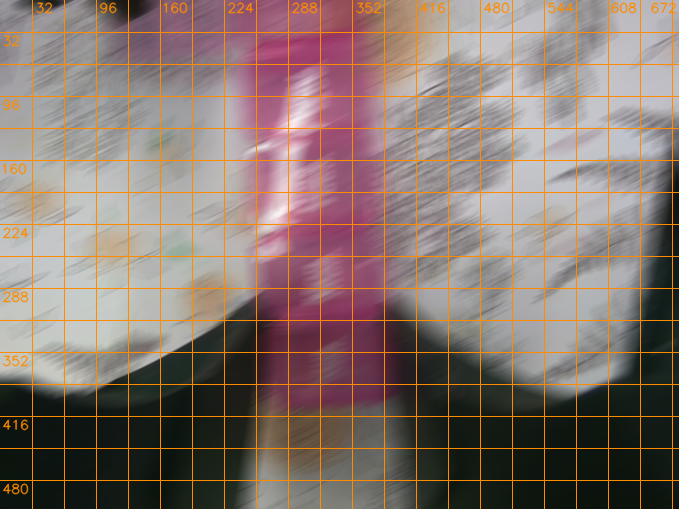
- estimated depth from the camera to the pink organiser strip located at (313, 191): 12.7 centimetres
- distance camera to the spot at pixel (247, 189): 15.3 centimetres
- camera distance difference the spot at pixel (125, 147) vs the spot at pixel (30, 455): 11.7 centimetres
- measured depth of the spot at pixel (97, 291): 15.9 centimetres
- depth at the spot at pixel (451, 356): 9.1 centimetres
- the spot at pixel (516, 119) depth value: 14.5 centimetres
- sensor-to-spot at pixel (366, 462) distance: 15.7 centimetres
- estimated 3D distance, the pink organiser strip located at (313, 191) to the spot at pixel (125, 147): 7.9 centimetres
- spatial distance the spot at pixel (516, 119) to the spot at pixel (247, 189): 9.9 centimetres
